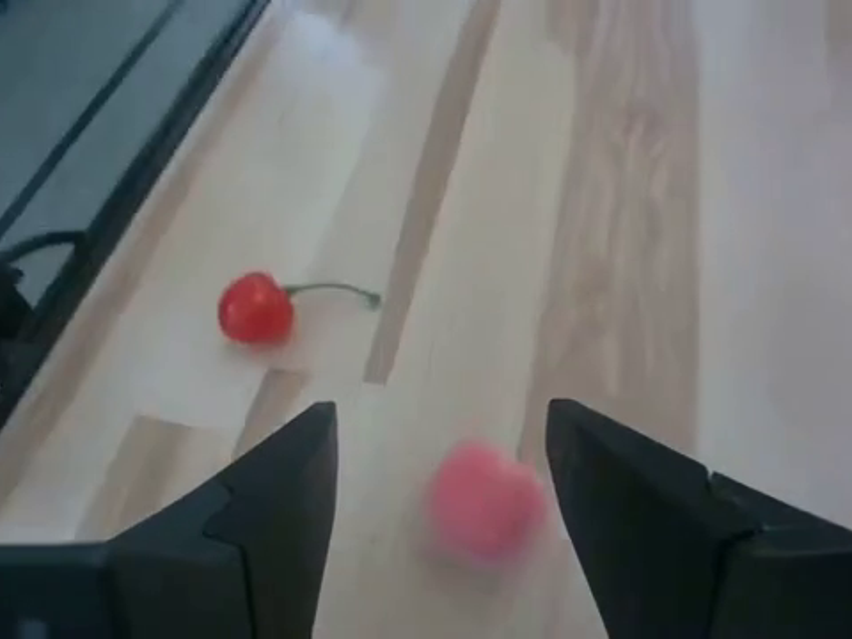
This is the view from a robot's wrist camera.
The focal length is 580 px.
Q1. Does the cherry at (254, 307) sit sideways between the pink fruit at (487, 501) and the image's left edge?
A1. yes

Q2. If someone meant to list the cherry at (254, 307) and the pink fruit at (487, 501) from right to left but mistakenly went left to right, which would they name first, the pink fruit at (487, 501) or the cherry at (254, 307)?
A2. the cherry

